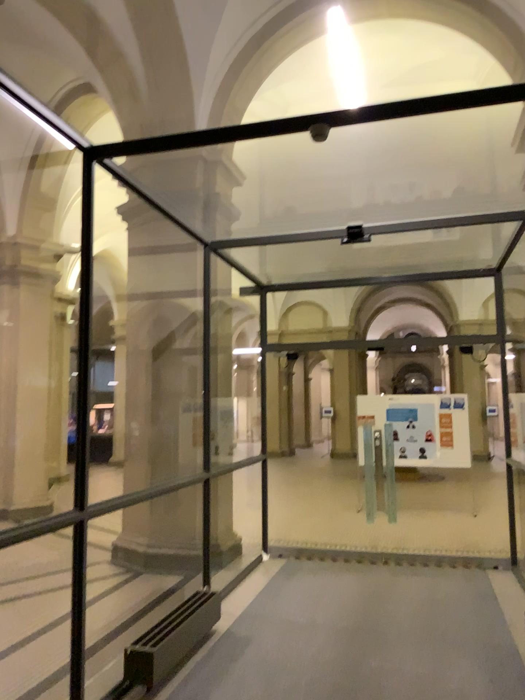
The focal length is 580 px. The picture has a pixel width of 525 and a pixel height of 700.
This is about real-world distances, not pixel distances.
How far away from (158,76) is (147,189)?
1.22 meters

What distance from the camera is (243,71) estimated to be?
2.78m

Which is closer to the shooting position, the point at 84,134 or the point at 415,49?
the point at 415,49

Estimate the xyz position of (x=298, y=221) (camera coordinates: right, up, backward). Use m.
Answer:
(0.28, 0.93, -4.49)

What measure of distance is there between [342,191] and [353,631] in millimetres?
3251

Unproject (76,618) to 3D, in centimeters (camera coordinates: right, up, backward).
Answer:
(-97, -145, -307)

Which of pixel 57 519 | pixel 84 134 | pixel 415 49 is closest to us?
pixel 415 49

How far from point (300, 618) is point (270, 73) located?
395 centimetres

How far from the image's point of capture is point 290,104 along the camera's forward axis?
298 cm

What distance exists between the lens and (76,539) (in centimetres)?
312

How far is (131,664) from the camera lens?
342 cm

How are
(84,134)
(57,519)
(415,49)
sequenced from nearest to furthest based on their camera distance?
1. (415,49)
2. (57,519)
3. (84,134)

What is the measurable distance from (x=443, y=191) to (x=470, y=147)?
463 mm

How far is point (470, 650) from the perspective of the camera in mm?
4082

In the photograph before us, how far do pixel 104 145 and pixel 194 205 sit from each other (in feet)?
3.93

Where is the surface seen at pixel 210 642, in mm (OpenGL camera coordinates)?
(-376, -2218, -4297)

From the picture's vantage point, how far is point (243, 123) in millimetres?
3094

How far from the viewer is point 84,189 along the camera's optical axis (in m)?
3.38

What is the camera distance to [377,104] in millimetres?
2906

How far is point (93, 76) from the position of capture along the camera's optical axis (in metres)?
2.61

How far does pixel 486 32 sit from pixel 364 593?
14.0 ft

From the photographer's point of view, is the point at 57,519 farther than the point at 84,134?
No
